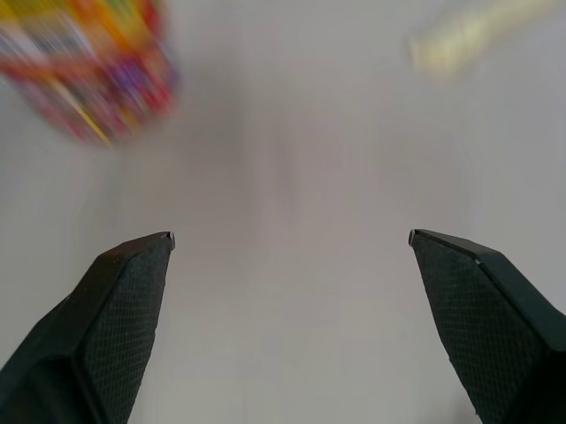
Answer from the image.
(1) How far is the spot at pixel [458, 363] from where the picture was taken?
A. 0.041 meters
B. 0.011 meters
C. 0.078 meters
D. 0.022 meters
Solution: C
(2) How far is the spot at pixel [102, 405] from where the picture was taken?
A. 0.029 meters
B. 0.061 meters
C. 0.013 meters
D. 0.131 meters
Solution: B
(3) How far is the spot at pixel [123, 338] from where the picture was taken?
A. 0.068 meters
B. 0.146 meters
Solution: A
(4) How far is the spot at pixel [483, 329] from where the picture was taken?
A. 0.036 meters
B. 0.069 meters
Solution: B
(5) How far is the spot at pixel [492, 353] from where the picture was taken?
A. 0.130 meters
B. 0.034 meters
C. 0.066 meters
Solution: C
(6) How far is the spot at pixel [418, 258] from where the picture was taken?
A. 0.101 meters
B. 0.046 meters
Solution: A
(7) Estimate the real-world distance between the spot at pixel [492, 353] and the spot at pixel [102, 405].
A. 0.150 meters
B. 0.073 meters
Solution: B
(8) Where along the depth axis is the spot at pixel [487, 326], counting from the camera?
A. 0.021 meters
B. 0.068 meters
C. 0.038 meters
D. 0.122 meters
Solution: B
